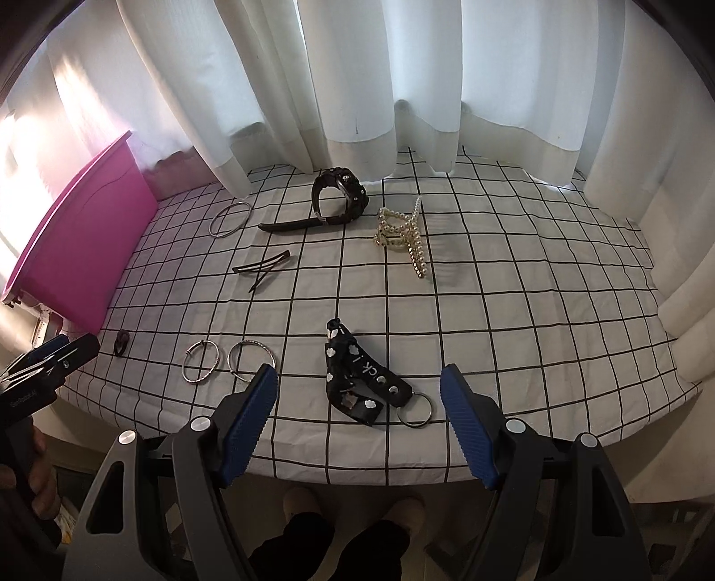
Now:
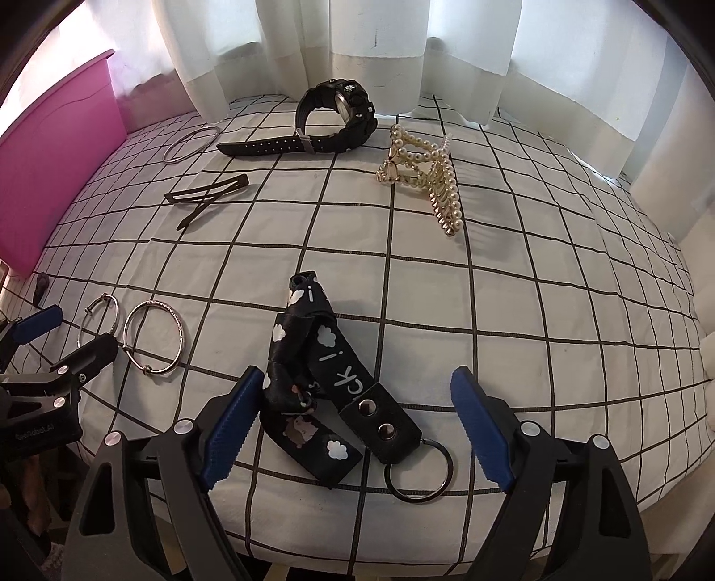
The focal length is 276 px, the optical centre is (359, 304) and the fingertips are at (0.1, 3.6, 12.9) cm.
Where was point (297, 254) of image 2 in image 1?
[334, 302]
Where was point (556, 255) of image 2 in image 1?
[499, 273]
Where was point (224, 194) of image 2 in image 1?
[275, 265]
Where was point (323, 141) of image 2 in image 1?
[335, 219]
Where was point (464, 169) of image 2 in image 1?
[433, 220]
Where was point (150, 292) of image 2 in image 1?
[241, 335]
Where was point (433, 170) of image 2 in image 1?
[408, 233]
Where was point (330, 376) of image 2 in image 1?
[359, 368]
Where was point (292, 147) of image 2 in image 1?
[314, 223]
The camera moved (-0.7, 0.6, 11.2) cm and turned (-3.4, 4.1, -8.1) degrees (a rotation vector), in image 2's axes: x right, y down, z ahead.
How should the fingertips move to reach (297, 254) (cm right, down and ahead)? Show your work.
Same point in image 1: (334, 302)
Lens distortion: small
Corrected for the turn = (334, 302) rotated by (3.4, -4.1, 8.1) degrees = (316, 281)
Disparity in y = 281 - 254 = 27 px
Pixels from centre = 281 - 304 = -23 px
Depth = (focal length * move down - pixels from centre * move ahead) / disparity = (276 * 0.6 - (-23) * 11.2) / 27 = (165.6 - (-257.6)) / 27 = 423.2 / 27 = 15.7 cm
Right of the camera ≈ -3.6 cm
Down from the camera ≈ -3.0 cm
Offset = (right, down, depth) - fingertips = (-3.6, -3.0, 15.7) - (0.1, 3.6, 12.9) = (-3.7, -6.6, 2.8) cm
Would the fingertips close on that exact spot? no
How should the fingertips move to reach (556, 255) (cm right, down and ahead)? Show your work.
Same point in image 1: (499, 273)
Lens distortion: too large to triangulate
Depth by eye ≈ 15.4 cm
Right of the camera ≈ 13.8 cm
Down from the camera ≈ -3.4 cm
Offset = (right, down, depth) - fingertips = (13.8, -3.4, 15.4) - (0.1, 3.6, 12.9) = (13.7, -7.0, 2.5) cm
Would the fingertips close on that exact spot? no
